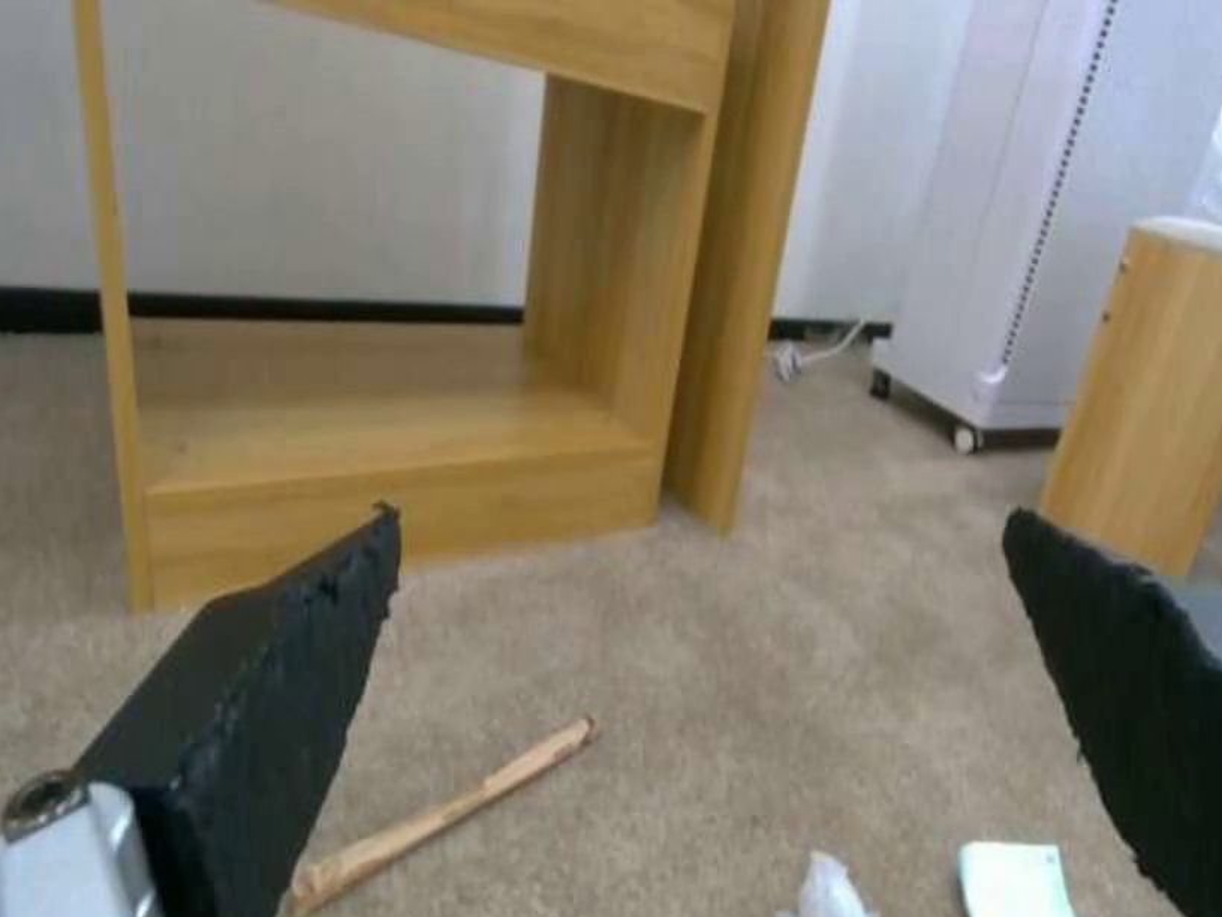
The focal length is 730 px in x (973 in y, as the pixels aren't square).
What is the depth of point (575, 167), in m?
1.036
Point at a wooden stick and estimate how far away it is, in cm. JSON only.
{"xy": [318, 881], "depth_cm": 47.3}
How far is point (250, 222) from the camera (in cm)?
114.9
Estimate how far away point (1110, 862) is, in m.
0.696
